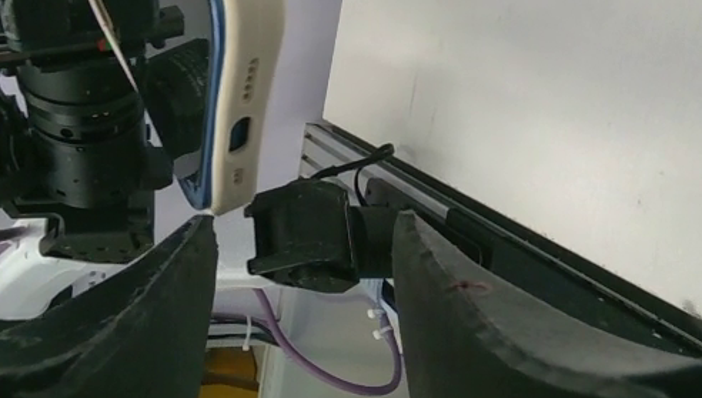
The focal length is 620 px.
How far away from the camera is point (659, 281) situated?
0.34 meters

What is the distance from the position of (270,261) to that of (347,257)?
0.202 feet

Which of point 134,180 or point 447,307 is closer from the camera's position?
point 447,307

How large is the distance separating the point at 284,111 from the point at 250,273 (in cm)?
34.5

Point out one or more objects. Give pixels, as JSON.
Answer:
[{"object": "cased phone", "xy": [244, 17]}]

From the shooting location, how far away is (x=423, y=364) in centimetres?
11.7

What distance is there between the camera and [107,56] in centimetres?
24.7

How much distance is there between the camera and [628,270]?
353mm

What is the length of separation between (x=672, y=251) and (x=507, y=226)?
5.06 inches

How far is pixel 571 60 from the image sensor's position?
395 mm

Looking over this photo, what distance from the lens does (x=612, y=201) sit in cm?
36.4

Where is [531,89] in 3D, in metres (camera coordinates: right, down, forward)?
(0.124, -0.076, 0.428)

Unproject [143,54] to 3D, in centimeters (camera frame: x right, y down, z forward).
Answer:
(-8.2, -5.7, 23.4)

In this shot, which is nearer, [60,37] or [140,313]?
[140,313]

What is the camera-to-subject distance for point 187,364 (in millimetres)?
115

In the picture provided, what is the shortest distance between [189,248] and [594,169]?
12.43 inches

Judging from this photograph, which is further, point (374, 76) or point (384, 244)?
point (374, 76)

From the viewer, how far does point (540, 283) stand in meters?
0.42
